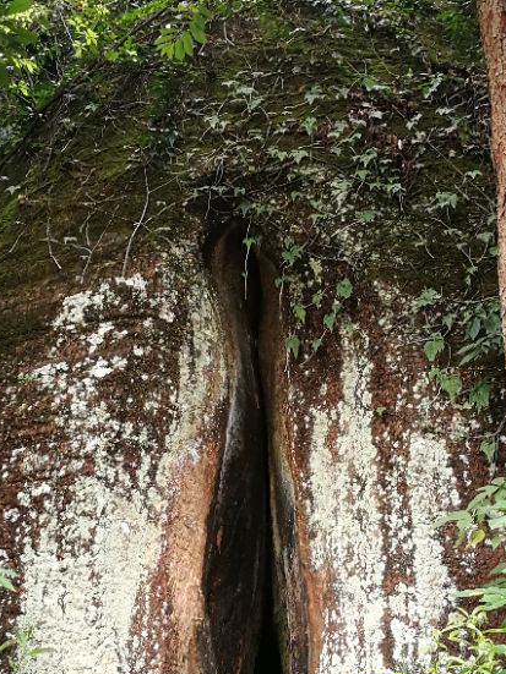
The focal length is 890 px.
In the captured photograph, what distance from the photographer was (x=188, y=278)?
6390mm

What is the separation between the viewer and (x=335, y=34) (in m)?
7.62

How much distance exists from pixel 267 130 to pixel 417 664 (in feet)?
13.2

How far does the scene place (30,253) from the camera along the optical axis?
6.68 metres

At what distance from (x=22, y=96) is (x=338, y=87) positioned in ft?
10.2

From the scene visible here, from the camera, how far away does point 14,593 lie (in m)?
5.36

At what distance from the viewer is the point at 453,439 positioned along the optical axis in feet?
17.9

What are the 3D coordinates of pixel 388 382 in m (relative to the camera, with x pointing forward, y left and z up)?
(5.78, -0.88, -0.30)

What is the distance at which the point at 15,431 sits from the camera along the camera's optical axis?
5832mm

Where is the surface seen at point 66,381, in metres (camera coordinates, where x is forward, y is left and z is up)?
(5.95, 1.26, -0.30)

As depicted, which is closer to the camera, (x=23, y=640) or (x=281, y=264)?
(x=23, y=640)

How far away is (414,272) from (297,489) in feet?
5.51

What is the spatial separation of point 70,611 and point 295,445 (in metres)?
1.79

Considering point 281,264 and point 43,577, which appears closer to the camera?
point 43,577

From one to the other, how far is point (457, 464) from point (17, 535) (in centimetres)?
277

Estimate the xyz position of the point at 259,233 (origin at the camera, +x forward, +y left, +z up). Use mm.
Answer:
(6559, -43, 759)

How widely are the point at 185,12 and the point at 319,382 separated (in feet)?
10.6

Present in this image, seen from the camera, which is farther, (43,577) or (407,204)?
(407,204)

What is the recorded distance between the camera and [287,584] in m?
6.09

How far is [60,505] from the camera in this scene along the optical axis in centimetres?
556

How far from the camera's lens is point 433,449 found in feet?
18.0
